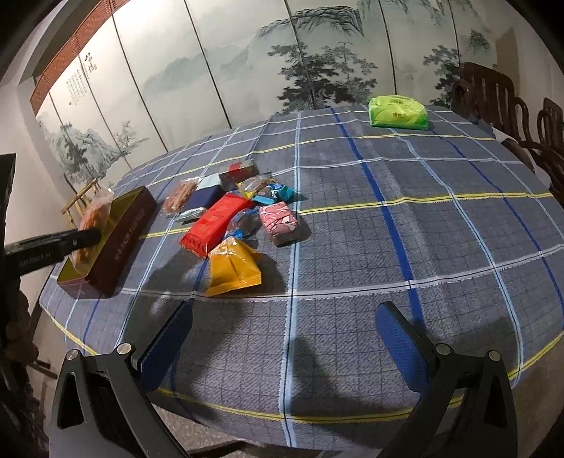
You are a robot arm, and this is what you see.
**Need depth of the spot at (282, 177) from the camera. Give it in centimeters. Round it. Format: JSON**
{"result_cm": 33}

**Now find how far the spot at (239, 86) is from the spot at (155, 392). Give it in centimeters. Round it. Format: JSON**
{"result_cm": 126}

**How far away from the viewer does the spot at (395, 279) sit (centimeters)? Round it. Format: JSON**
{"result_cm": 17}

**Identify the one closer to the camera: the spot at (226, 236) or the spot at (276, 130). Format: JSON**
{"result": "spot at (226, 236)"}

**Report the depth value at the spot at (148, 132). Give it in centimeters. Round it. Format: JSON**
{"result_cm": 114}

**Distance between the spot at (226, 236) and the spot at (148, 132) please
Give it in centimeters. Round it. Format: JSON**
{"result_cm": 143}

